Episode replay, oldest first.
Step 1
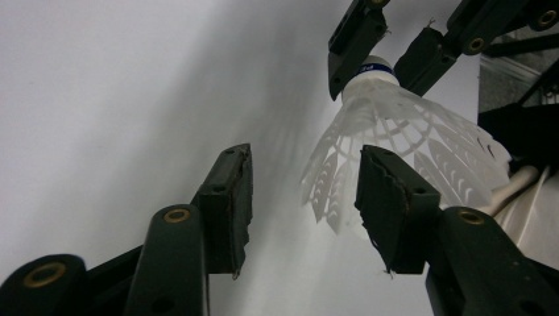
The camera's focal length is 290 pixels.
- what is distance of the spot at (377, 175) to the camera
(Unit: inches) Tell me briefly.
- Roughly 3.4 inches from the viewpoint.
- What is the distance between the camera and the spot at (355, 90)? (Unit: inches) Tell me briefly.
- 4.8 inches from the camera.
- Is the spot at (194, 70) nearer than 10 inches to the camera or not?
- yes
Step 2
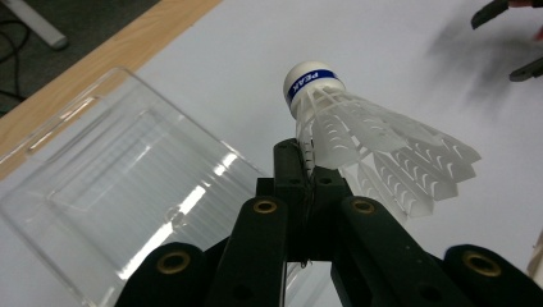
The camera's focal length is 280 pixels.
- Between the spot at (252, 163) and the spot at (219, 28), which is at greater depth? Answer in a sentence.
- The spot at (219, 28) sits farther back.
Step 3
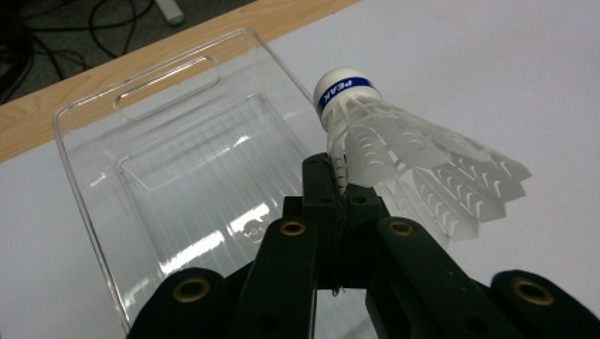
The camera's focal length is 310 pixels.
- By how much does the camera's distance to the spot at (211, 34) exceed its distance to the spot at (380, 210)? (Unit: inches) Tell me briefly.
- Approximately 11.5 inches.
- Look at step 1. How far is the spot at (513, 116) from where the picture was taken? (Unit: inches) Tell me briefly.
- Maybe 15.1 inches.
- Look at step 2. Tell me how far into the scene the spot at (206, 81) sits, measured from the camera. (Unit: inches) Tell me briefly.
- Around 14.3 inches.
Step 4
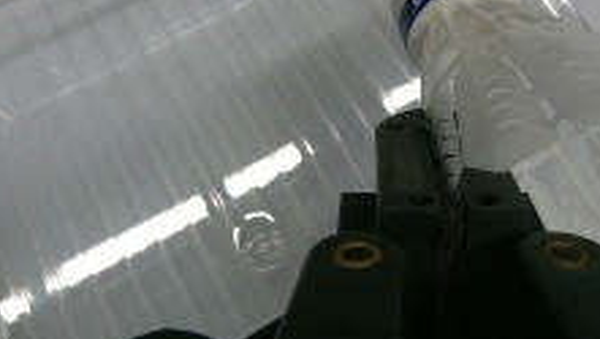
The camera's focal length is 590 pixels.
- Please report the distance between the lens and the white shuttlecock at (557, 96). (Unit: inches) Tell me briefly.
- Looks like 3.3 inches.
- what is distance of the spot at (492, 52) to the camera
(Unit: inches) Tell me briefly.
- Roughly 3.5 inches from the viewpoint.
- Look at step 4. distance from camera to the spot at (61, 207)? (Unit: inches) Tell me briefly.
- Around 7.5 inches.
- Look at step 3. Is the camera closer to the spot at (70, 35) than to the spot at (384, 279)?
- no
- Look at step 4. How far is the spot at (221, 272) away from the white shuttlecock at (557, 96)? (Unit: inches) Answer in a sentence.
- The distance is about 4.7 inches.
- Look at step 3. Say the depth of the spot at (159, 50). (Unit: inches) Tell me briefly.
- About 14.4 inches from the camera.
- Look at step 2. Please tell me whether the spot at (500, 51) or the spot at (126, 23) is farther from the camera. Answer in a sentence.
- I think the spot at (126, 23).
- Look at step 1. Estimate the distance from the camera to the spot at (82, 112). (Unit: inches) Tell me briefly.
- About 7.2 inches.
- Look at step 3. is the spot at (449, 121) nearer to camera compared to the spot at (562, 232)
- no
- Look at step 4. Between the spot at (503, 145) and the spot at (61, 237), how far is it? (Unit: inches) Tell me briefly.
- Looks like 5.7 inches.
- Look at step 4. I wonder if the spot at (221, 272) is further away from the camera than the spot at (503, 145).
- yes
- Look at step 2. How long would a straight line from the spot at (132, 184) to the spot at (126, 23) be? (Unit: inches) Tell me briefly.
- 50.3 inches or so.
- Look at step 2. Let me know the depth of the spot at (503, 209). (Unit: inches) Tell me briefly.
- 12.0 inches from the camera.
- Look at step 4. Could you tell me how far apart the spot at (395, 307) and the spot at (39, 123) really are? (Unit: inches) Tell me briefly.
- Somewhere around 6.5 inches.
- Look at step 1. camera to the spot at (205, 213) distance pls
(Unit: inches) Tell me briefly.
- About 2.9 inches from the camera.
